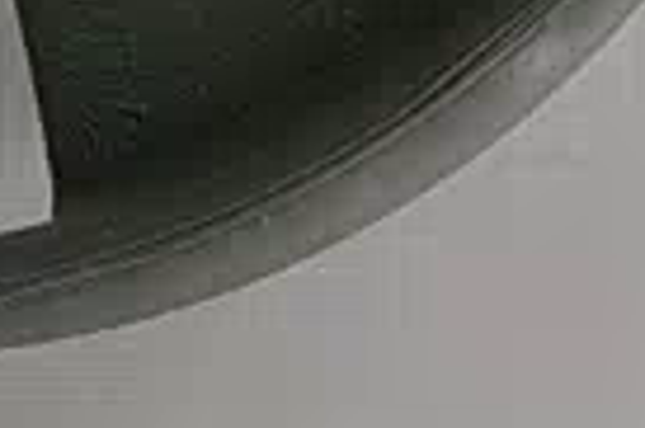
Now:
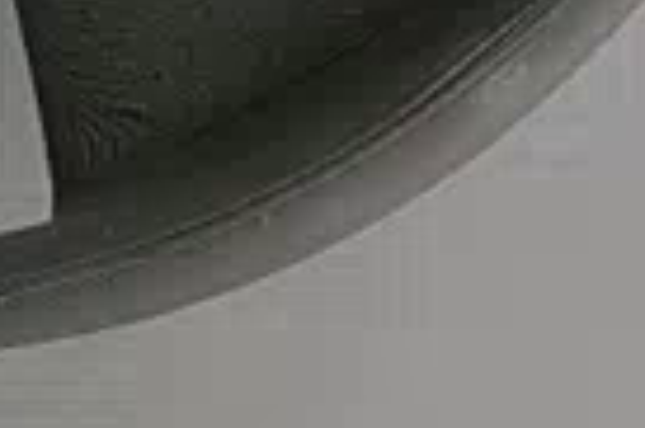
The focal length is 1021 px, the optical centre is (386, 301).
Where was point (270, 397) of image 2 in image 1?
[511, 367]
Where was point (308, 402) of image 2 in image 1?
[534, 369]
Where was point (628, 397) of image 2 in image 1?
out of view
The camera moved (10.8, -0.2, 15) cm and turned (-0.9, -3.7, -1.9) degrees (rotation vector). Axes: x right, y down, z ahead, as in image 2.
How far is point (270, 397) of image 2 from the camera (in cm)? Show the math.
In image 1: (511, 367)
Lens distortion: small
Without the rotation = (511, 367) rotated by (0.9, 3.7, 1.9) degrees = (576, 357)
Shift in x = 576 - 270 = 306 px
Pixels from centre = 576 - 386 = 190 px
Depth = (focal length * move right - pixels from centre * move ahead) / shift = (1021 * 10.8 - 190 * 15) / 306 = (11026.8 - 2850) / 306 = 8176.8 / 306 = 26.7 cm
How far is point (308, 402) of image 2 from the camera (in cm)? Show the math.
In image 1: (534, 369)
Lens distortion: small
Without the rotation = (534, 369) rotated by (0.9, 3.7, 1.9) degrees = (600, 360)
Shift in x = 600 - 308 = 292 px
Pixels from centre = 600 - 386 = 214 px
Depth = (focal length * move right - pixels from centre * move ahead) / shift = (1021 * 10.8 - 214 * 15) / 292 = (11026.8 - 3210) / 292 = 7816.8 / 292 = 26.8 cm
